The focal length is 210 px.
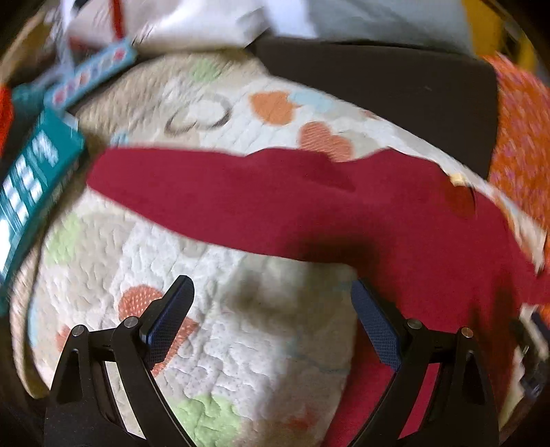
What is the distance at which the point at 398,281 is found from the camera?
7.09 inches

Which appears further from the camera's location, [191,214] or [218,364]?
[191,214]

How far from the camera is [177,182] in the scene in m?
0.210

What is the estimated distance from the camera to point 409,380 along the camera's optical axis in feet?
0.129

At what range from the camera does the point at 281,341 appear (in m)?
0.153

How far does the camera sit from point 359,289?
95mm

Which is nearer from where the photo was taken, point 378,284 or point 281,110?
point 378,284

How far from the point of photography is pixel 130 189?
202 mm

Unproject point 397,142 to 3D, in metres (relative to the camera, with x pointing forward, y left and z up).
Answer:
(0.289, -0.211, 0.140)

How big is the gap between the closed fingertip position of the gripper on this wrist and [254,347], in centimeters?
6.6

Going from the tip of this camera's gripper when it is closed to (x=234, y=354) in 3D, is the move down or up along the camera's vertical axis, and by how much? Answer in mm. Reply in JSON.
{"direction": "down", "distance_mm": 66}

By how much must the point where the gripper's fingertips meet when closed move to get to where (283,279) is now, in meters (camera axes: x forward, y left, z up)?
(0.049, -0.010, -0.012)

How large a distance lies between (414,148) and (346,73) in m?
0.204

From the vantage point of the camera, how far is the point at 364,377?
5.37 inches

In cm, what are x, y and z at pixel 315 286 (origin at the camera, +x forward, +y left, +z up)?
(17.9, -3.8, -5.4)

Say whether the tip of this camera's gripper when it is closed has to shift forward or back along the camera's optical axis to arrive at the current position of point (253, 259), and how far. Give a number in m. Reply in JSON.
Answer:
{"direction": "forward", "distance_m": 0.054}

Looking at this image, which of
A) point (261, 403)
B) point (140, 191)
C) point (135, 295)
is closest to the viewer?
point (261, 403)

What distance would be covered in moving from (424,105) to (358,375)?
46.7cm

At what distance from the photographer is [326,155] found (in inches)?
9.59

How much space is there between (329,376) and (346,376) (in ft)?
0.053

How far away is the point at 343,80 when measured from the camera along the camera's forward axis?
0.342 meters

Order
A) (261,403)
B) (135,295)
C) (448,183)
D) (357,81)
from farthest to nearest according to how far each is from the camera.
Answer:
(357,81), (448,183), (135,295), (261,403)

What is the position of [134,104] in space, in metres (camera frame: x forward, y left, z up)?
(0.265, 0.240, 0.212)

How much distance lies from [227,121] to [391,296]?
0.970 feet

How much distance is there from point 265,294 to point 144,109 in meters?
0.352

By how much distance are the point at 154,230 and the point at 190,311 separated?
86 mm

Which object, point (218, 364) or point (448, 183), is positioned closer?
point (218, 364)
